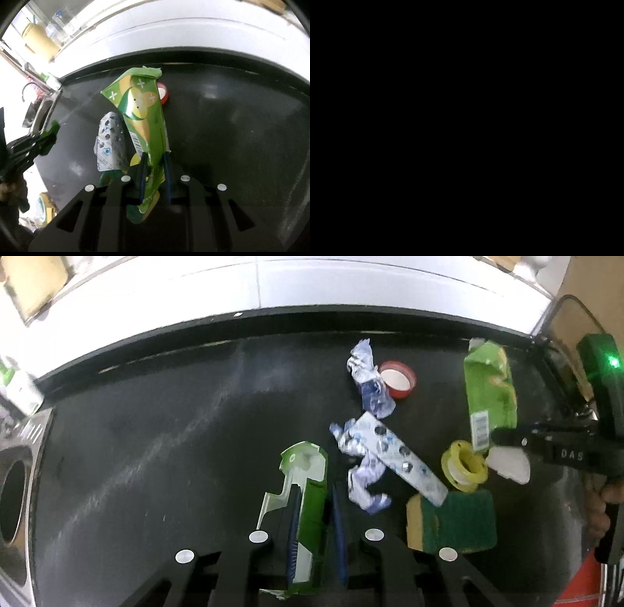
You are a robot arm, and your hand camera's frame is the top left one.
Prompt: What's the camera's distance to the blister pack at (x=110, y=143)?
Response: 7.1 inches.

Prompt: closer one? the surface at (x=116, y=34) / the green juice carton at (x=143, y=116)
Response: The green juice carton at (x=143, y=116).

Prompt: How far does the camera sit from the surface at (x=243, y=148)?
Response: 5.8 inches.

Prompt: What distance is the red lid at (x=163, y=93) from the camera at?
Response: 8.5 inches.

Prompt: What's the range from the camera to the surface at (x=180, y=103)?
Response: 8.3 inches.

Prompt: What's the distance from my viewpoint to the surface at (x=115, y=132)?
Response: 8.0 inches.

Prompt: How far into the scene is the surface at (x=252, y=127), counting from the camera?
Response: 5.9 inches.

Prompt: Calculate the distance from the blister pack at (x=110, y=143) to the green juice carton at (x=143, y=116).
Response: 4.7 inches.

